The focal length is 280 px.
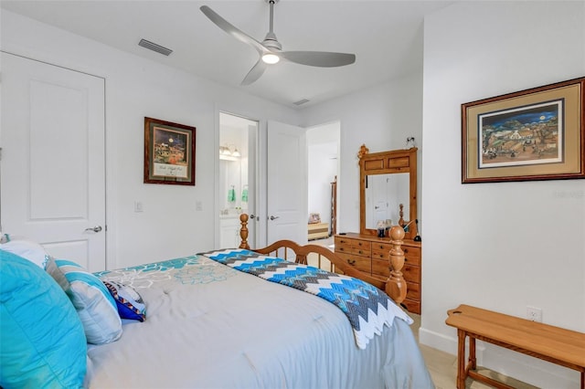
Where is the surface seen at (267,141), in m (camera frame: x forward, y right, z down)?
(3.99, -0.36, -0.75)

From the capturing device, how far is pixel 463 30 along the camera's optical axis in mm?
2088

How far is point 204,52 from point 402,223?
9.37 ft

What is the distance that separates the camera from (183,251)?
3213 mm

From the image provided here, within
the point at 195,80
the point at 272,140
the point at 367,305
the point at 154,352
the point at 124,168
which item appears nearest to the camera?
the point at 154,352

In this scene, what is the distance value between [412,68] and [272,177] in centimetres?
218

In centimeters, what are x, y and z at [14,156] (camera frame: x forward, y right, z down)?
(221, -219, -30)

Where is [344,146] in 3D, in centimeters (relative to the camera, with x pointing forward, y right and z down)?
(399, 73, -68)

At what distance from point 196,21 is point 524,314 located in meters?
3.23

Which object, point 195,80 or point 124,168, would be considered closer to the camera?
point 124,168

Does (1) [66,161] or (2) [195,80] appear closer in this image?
(1) [66,161]

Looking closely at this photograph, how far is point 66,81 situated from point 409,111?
11.4ft

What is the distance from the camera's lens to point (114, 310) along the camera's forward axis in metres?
1.02

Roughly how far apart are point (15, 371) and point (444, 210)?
241 cm

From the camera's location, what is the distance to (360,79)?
345 cm

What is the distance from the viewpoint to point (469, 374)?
1.88 m

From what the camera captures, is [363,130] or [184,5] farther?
[363,130]

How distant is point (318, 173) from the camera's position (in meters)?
8.35

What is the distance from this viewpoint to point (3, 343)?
650mm

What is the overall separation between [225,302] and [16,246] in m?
0.84

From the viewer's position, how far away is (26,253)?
3.46 feet

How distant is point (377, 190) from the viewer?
360cm

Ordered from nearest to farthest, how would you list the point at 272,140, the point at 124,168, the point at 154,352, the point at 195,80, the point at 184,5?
1. the point at 154,352
2. the point at 184,5
3. the point at 124,168
4. the point at 195,80
5. the point at 272,140
